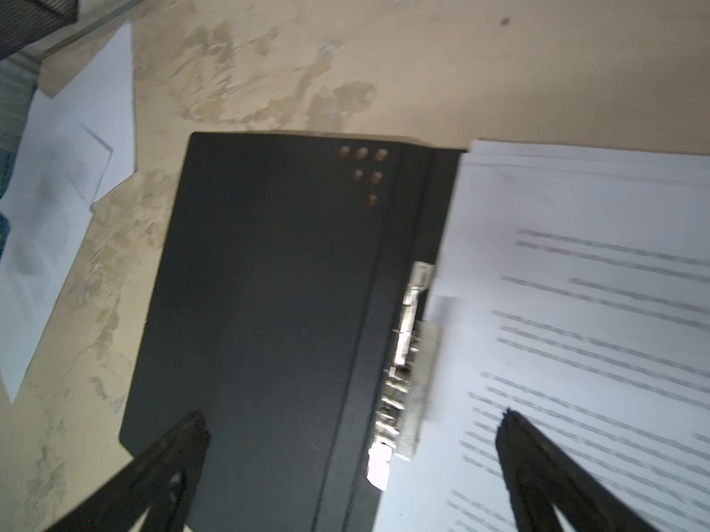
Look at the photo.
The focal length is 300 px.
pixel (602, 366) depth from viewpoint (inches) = 6
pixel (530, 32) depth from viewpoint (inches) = 7
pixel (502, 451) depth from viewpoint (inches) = 4
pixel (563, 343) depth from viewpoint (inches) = 6
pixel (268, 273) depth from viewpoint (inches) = 9
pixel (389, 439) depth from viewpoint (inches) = 7
